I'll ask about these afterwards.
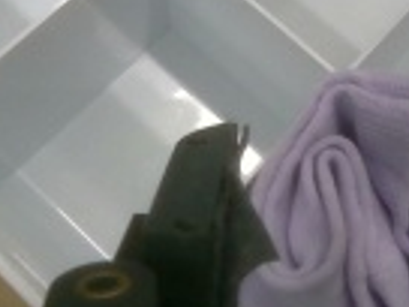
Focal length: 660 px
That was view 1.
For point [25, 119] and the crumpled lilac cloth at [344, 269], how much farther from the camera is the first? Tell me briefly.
2.3 inches.
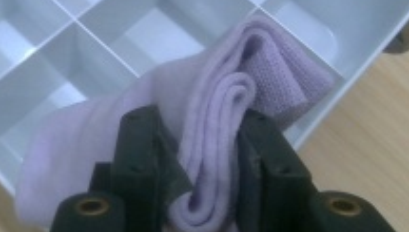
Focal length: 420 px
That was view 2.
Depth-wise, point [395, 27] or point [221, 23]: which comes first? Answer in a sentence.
Point [395, 27] is nearer.
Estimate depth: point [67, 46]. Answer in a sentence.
The camera is 8.7 inches from point [67, 46].
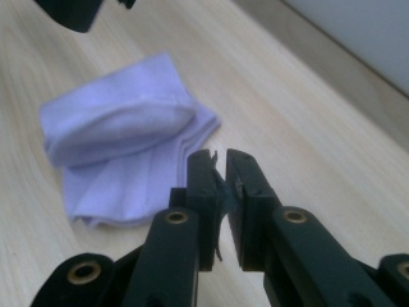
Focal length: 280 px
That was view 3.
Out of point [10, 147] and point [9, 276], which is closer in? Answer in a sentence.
Pretty sure it's point [9, 276].
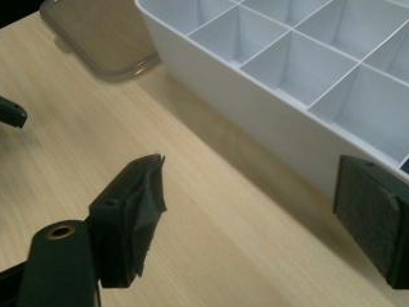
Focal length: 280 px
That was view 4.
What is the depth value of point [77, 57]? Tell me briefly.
Somewhere near 13.1 inches.
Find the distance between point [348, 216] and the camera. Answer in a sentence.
I'd say 3.5 inches.
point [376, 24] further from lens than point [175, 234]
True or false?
True
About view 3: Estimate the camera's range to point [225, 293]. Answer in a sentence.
The camera is 5.2 inches from point [225, 293].
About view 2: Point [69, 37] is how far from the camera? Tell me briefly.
Looks like 8.5 inches.
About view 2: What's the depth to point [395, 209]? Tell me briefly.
Around 10.8 inches.
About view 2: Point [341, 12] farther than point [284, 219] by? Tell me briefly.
Looks like 8.5 inches.
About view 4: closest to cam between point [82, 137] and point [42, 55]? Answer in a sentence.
Point [82, 137] is closer to the camera.
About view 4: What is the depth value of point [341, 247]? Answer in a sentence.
That's 7.0 inches.
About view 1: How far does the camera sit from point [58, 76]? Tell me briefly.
Maybe 7.2 inches.
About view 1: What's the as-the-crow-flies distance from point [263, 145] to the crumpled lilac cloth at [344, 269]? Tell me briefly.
Just about 3.2 inches.
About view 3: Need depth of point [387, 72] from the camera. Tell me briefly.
Looks like 7.0 inches.
